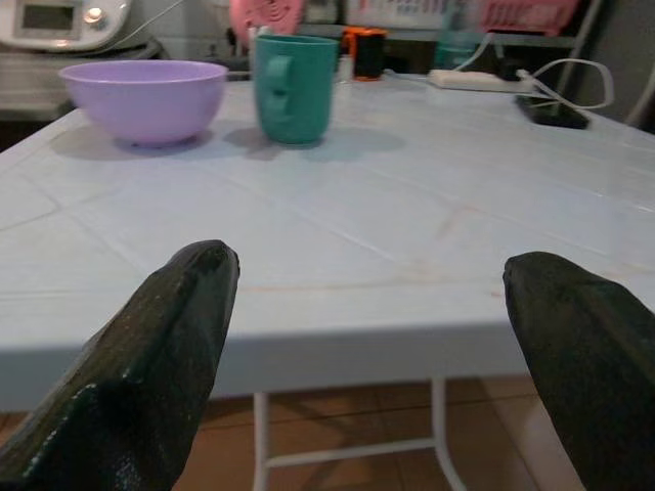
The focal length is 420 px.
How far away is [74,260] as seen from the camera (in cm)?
22.7

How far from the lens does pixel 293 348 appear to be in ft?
0.646

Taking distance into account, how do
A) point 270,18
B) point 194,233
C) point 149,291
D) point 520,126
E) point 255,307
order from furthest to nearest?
point 270,18 > point 520,126 > point 194,233 > point 255,307 > point 149,291

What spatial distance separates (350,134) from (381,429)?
28.10 inches

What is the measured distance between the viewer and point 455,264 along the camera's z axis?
0.790 feet

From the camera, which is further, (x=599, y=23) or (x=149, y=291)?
(x=599, y=23)

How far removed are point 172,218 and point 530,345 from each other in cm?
23.8

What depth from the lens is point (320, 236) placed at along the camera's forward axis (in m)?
0.261

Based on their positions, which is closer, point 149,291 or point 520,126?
point 149,291

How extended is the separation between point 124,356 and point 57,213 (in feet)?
0.869

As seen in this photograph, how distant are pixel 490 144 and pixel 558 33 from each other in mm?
621

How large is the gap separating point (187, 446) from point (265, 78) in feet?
1.140

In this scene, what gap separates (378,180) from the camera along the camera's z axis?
348mm

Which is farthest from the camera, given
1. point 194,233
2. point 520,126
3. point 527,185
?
point 520,126

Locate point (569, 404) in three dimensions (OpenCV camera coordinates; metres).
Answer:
(0.044, 0.030, 0.075)

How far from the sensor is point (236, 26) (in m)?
0.731

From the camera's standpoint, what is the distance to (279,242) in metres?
0.252

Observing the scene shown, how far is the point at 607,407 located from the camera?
0.065 meters

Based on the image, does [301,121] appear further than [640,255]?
Yes

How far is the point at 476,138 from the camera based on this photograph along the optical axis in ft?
1.562

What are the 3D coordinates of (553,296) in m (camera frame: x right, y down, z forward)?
(0.044, 0.011, 0.080)

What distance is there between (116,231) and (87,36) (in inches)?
30.05

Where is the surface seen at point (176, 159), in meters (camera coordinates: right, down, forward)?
(-0.134, -0.072, 0.374)
